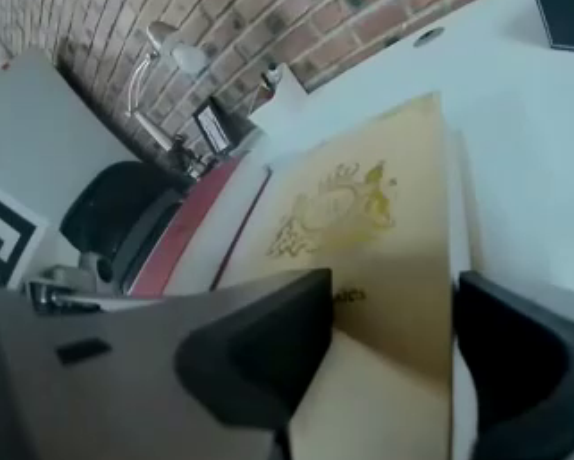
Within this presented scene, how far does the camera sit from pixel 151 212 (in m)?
0.938

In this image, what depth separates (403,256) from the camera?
10.2 cm

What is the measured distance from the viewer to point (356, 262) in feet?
0.380

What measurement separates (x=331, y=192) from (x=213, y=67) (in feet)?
2.087

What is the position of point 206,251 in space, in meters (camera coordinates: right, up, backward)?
(-0.089, -0.025, -0.328)

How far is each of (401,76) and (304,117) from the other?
0.713ft

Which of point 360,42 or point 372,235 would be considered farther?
point 360,42

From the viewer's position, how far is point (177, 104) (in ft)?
2.555

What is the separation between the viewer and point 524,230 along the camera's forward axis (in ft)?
0.341

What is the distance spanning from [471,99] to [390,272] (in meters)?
0.179

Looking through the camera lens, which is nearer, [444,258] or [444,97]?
[444,258]

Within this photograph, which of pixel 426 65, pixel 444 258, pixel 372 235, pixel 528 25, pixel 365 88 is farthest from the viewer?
pixel 365 88

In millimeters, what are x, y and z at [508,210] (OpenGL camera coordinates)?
(117, 3, -115)

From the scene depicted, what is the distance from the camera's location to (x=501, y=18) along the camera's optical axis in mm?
180

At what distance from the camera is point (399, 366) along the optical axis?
0.090 metres

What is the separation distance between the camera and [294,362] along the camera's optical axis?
9.0cm

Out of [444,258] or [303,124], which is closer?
[444,258]

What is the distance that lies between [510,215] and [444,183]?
2.26 inches

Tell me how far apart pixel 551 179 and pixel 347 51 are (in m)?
0.484

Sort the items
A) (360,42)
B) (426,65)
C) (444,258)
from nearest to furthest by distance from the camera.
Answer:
(444,258) < (426,65) < (360,42)

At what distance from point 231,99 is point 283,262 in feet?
2.132

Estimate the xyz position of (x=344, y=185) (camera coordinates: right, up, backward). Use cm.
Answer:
(2.8, 2.2, -13.5)

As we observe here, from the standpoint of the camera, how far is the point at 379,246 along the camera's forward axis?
110 millimetres
